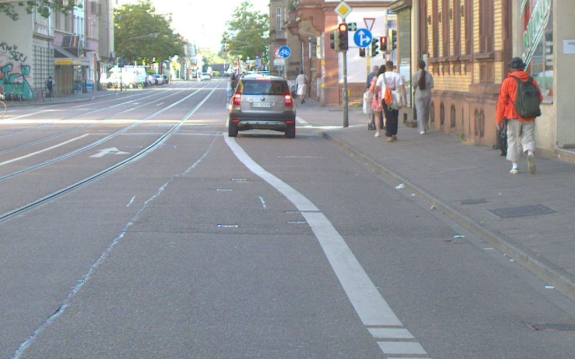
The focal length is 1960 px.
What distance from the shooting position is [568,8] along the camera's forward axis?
30.6m

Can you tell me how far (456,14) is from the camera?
47.1 meters

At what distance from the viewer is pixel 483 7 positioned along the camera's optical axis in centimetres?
4234

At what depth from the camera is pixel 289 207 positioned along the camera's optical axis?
899 inches

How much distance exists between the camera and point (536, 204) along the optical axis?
21.8 metres

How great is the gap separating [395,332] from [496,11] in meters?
27.2

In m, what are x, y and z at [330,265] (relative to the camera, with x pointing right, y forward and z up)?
(0.35, 16.08, -0.70)

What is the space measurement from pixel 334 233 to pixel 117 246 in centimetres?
279

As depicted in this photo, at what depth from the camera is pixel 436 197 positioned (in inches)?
985

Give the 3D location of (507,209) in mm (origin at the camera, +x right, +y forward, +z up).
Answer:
(2422, 21578, -331)

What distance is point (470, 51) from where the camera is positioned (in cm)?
4391

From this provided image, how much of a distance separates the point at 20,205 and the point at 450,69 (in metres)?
24.3

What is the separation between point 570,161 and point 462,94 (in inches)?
680

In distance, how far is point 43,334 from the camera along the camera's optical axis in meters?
11.7

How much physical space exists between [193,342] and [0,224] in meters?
9.01

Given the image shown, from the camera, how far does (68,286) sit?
14317mm

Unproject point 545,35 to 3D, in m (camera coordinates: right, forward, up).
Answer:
(4.45, 33.81, 2.48)
